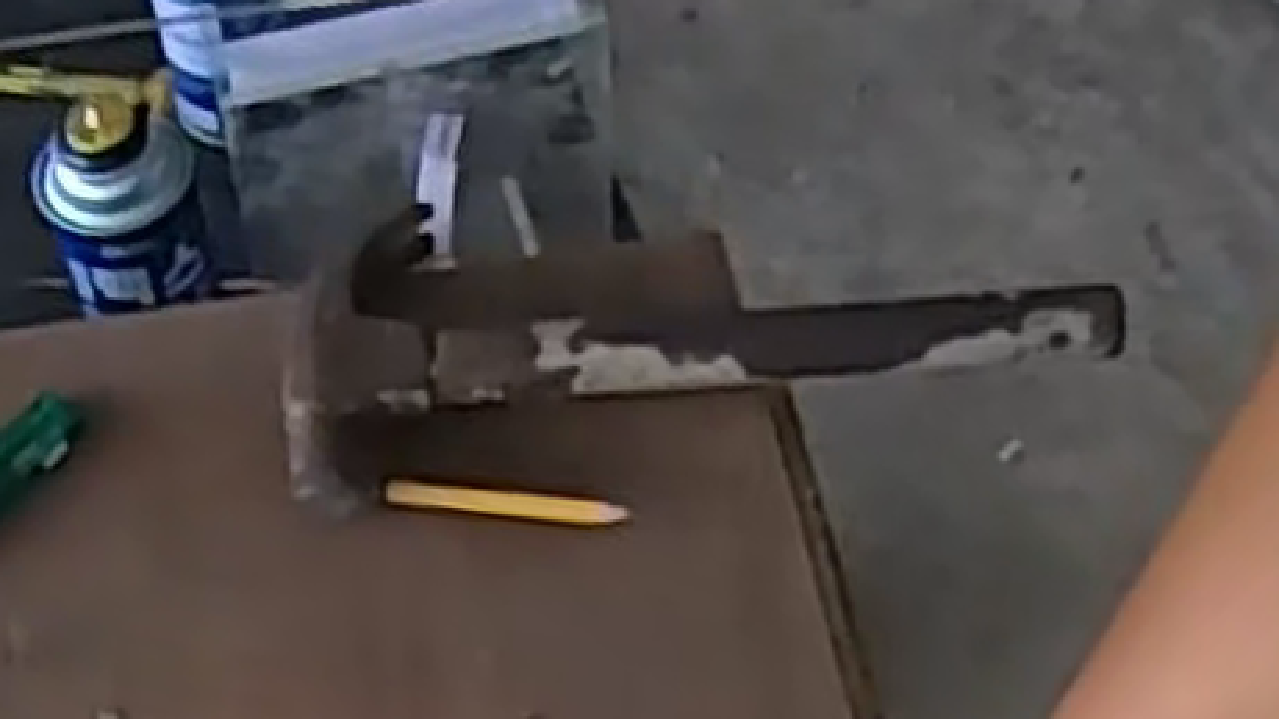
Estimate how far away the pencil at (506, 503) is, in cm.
74.5
